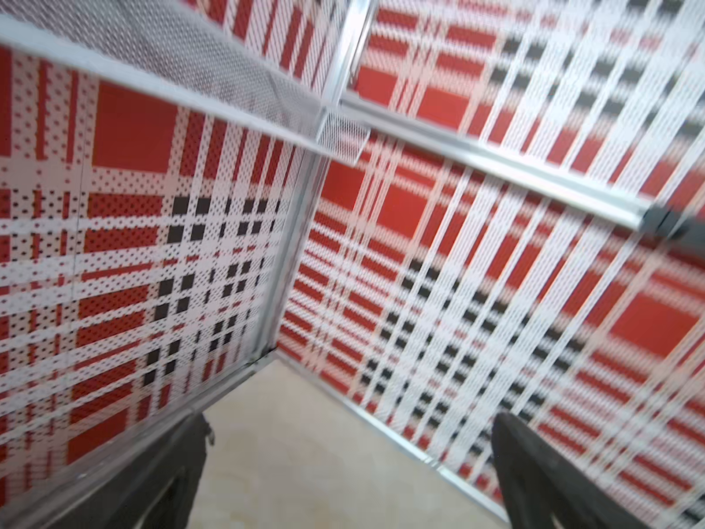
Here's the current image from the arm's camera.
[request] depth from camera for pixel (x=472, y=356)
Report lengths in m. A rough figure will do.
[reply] 0.49 meters
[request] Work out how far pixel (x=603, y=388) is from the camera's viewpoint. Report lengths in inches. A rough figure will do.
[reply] 17 inches
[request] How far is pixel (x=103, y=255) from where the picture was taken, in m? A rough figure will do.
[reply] 0.28 meters
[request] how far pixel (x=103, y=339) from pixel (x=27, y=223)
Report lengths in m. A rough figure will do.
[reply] 0.14 meters
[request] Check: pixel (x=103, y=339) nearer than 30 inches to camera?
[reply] yes
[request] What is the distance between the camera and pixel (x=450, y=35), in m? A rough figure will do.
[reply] 0.41 meters
